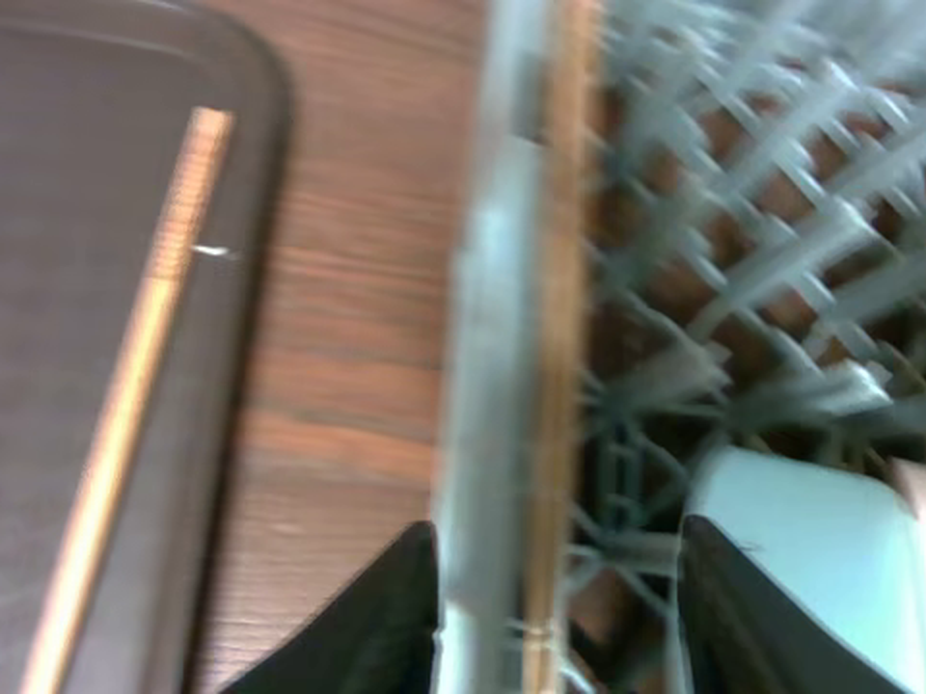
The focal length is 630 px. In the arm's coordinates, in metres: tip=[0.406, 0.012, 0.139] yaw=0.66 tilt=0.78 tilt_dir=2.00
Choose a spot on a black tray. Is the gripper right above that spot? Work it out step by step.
Black tray: pixel (76, 78)
Going straight down, the gripper lands at: (492, 565)
Error right in the image ≈ -0.160 m
Error up in the image ≈ 0.177 m
Image right, in the arm's axes = (cos(yaw), sin(yaw)) = (cos(0.66), sin(0.66)) = (0.790, 0.613)
Image up, in the arm's axes = (-sin(yaw), cos(yaw)) = (-0.613, 0.790)
Move = error right * image right + error up * image up = -0.160 * (0.790, 0.613) + 0.177 * (-0.613, 0.790) = (-0.235, 0.042) m
Target = tip + move = (0.406, 0.012) + (-0.235, 0.042) = (0.171, 0.054) m
Length of the move = sqrt((-0.235)^2 + 0.042^2) = 0.239 m
Lined up (within 0.02 m)? 0.239 >= 0.02, so no
